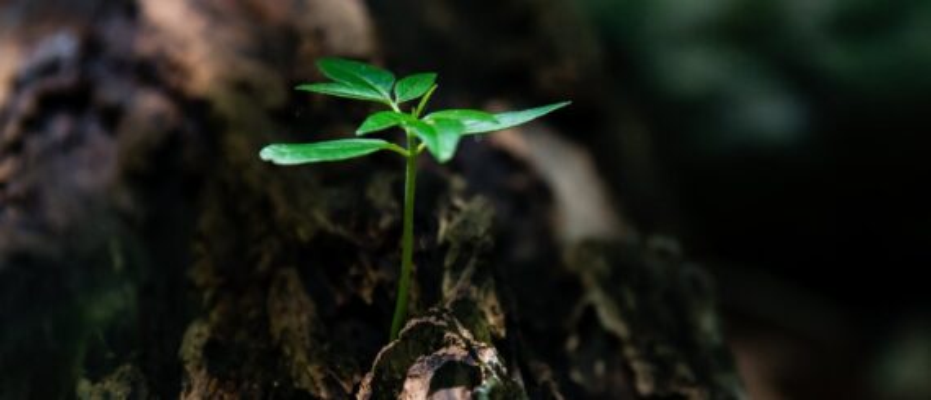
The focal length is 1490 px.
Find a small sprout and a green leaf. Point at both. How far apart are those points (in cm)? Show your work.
Small sprout: pixel (409, 121), depth ≈ 28.4 cm
Green leaf: pixel (324, 151), depth ≈ 28.7 cm
Gap across the image ≈ 1.7 cm
Depth gap = 28.7 - 28.4 = 0.3 cm
Total distance = √(gap across the image² + depth gap²) = √(1.7² + 0.3²) = 1.7 cm
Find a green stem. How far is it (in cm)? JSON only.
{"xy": [405, 239], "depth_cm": 31.4}
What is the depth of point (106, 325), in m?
0.358
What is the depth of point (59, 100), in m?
0.412
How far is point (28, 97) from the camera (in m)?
0.411
